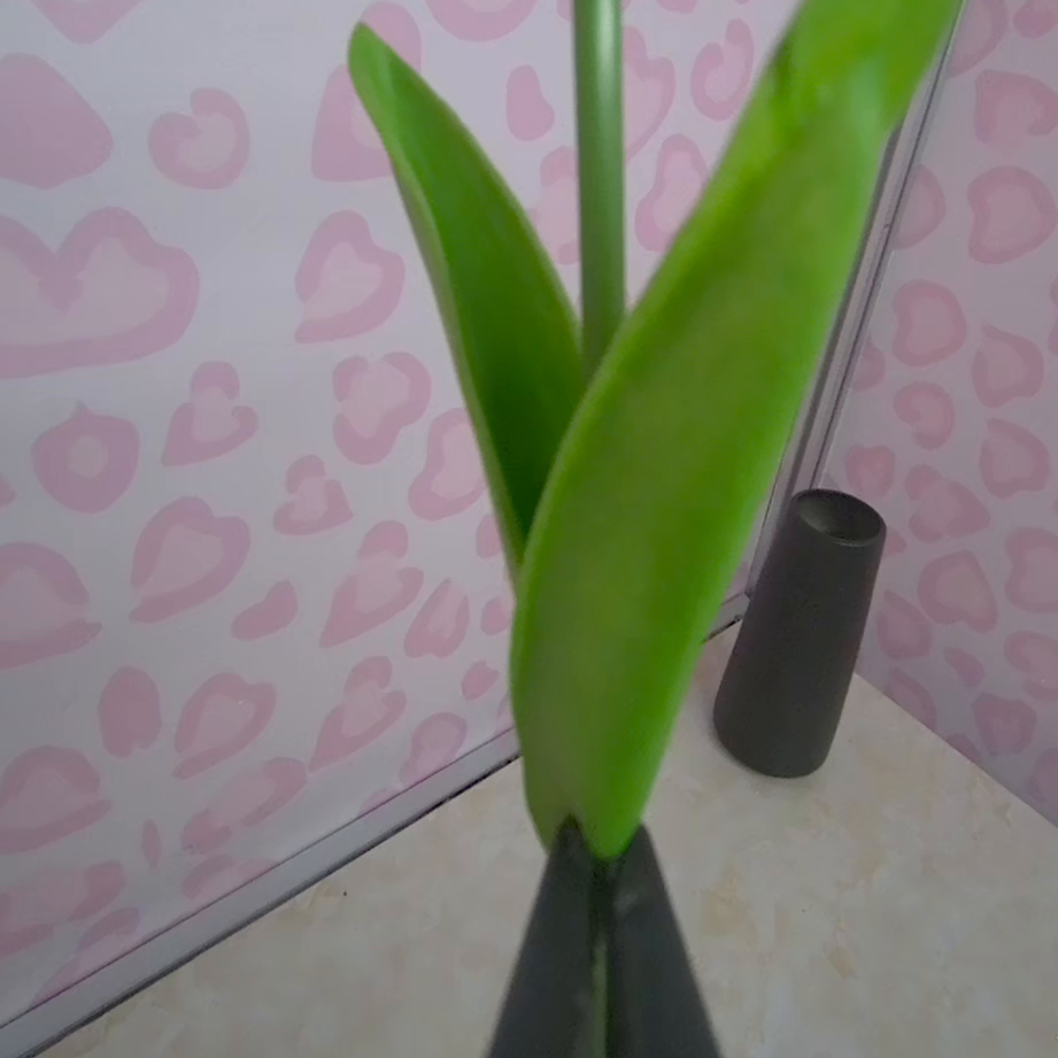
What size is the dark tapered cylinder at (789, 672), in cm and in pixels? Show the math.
Real size ≈ 22.0 cm
Edges: (757, 770), (848, 495)
Size in pixels = √((848 - 757)² + (770 - 495)²) = 290 px
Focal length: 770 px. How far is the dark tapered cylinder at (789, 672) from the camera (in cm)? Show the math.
Distance = focal length · real size / size in pixels = 770 · 22.0 / 290 = 58.4 cm
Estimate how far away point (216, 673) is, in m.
0.430
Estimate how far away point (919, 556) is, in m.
0.739
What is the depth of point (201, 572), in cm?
40.1
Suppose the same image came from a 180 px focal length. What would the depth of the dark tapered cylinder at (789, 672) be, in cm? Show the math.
Distance = focal length · real size / size in pixels = 180 · 22.0 / 290 = 13.7 cm
